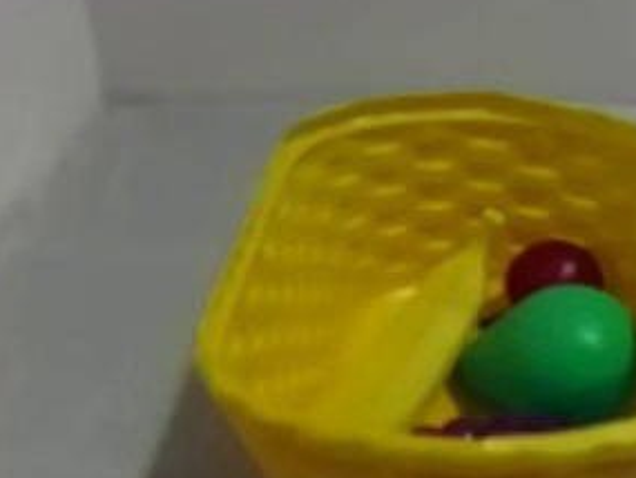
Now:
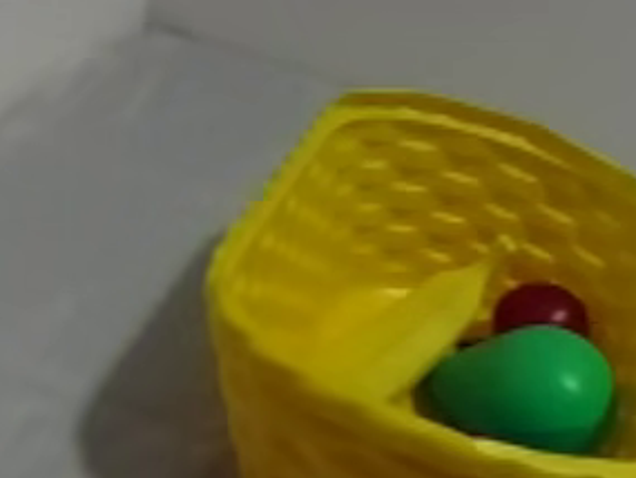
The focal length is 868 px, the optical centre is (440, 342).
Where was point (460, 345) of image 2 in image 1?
[482, 324]
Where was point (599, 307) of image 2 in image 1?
[606, 246]
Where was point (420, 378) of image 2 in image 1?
[449, 369]
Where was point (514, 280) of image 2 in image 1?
[518, 245]
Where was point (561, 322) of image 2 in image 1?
[570, 276]
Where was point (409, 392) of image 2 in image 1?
[443, 384]
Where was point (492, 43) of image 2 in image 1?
[440, 13]
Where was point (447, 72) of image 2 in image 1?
[407, 54]
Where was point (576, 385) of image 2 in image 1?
[596, 338]
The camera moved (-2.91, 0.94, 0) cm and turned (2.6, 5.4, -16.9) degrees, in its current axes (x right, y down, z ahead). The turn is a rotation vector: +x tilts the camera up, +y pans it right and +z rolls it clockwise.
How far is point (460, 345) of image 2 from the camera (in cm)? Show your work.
Same point in image 1: (482, 324)
Lens distortion: small
Corrected for the turn = (482, 324) rotated by (-2.6, -5.4, 16.9) degrees = (399, 364)
Disparity in x = 399 - 460 = -61 px
Pixels from centre = 399 - 440 = -41 px
Depth = (focal length · move right - pixels from centre · move ahead) / disparity = (868 · (-2.91) - (-41) · 0) / (-61) = (-2525.88 - 0) / (-61) = -2525.88 / (-61) = 41.4 cm
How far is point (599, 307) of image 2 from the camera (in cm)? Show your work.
Same point in image 1: (606, 246)
Lens distortion: small
Corrected for the turn = (606, 246) rotated by (-2.6, -5.4, 16.9) degrees = (538, 326)
Disparity in x = 538 - 599 = -61 px
Pixels from centre = 538 - 440 = 98 px
Depth = (focal length · move right - pixels from centre · move ahead) / disparity = (868 · (-2.91) - 98 · 0) / (-61) = (-2525.88 - 0) / (-61) = -2525.88 / (-61) = 41.4 cm
